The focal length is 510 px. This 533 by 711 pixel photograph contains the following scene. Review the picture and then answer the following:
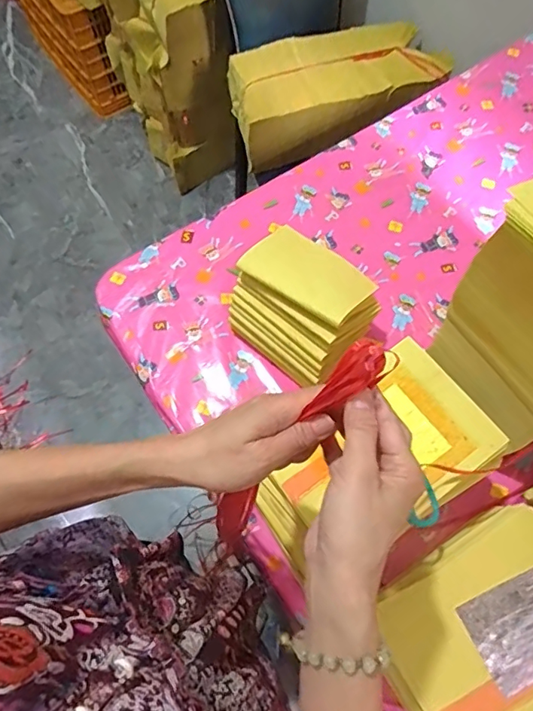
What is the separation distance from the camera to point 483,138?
87.3 cm

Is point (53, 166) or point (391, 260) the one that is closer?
point (391, 260)

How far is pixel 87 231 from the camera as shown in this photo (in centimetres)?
168.1

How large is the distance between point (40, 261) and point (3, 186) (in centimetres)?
31.3

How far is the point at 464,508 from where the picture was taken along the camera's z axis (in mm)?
649

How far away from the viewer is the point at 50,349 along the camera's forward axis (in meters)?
1.536

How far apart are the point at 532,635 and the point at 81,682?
1.622ft

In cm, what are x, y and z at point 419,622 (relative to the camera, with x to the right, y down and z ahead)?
(16.2, 28.3, 54.2)

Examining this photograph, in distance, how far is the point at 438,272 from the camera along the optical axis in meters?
0.779

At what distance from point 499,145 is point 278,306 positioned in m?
0.528

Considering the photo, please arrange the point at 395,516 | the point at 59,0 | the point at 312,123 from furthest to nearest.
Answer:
the point at 59,0
the point at 312,123
the point at 395,516

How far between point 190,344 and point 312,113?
2.216ft

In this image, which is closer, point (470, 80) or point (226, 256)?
point (226, 256)

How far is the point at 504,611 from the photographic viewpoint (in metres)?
0.553

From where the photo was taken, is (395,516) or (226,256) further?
(226,256)

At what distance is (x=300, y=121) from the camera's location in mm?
1131

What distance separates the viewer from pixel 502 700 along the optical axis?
51.8cm

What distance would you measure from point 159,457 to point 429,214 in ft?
2.130

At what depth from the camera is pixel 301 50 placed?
1.162 m

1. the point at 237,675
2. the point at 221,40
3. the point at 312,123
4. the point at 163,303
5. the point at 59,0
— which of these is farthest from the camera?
the point at 59,0

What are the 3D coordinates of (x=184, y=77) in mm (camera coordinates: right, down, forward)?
(-223, -753, 1382)

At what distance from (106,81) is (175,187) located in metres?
0.432

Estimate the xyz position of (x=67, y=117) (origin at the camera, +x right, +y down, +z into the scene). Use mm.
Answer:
(-723, -862, 1855)
